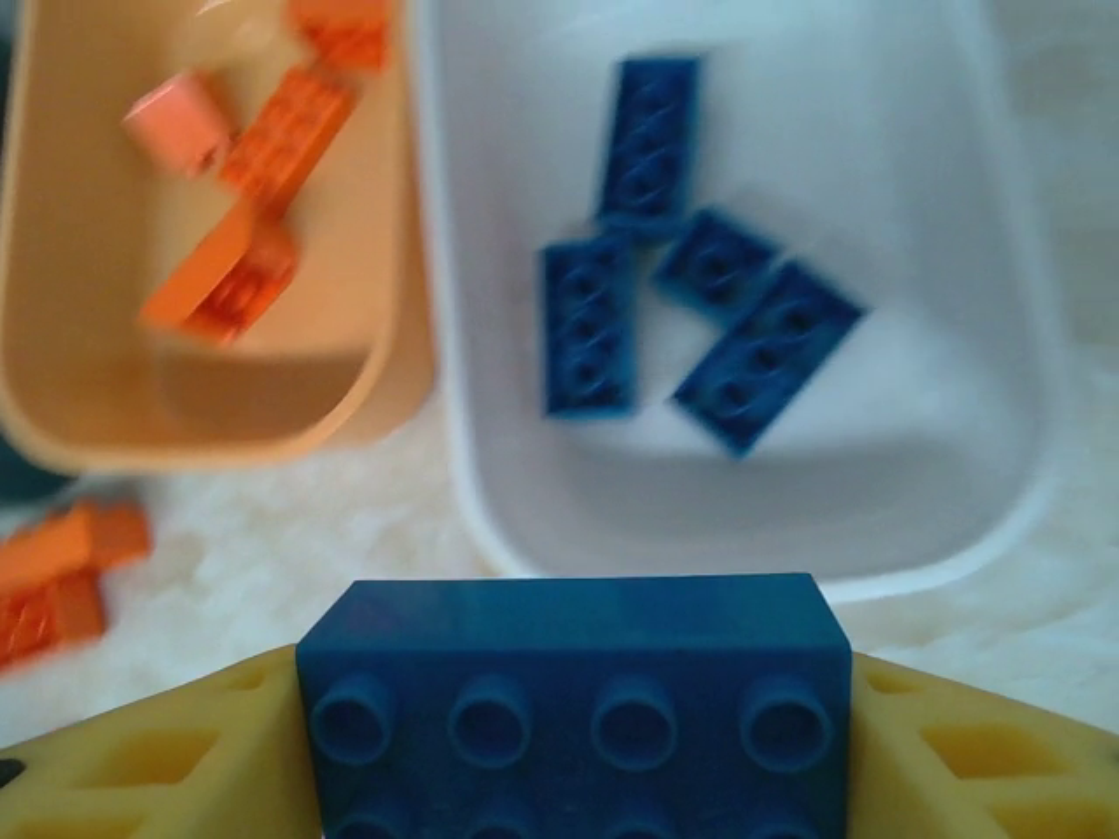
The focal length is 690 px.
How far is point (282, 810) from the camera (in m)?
0.072
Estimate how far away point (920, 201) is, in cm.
22.9
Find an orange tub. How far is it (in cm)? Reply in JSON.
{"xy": [263, 394], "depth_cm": 29.2}
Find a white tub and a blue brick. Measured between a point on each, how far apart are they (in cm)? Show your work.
White tub: at (945, 263), depth ≈ 21.7 cm
Blue brick: at (574, 708), depth ≈ 7.5 cm
Offset across the image ≈ 14.6 cm
Depth offset = 21.7 - 7.5 = 14.2 cm
Total distance = √(offset across the image² + depth offset²) = √(14.6² + 14.2²) = 20.4 cm
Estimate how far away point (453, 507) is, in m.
0.271
